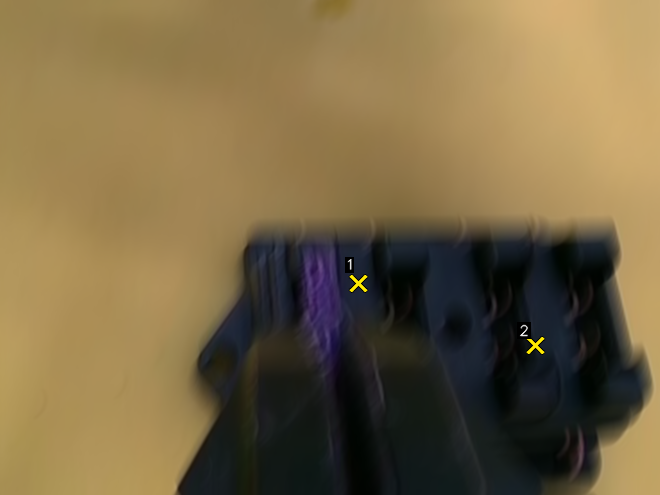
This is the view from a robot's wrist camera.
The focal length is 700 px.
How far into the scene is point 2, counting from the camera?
approximately 5.0 inches
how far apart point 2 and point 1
approximately 1.3 inches
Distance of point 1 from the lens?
approximately 5.0 inches
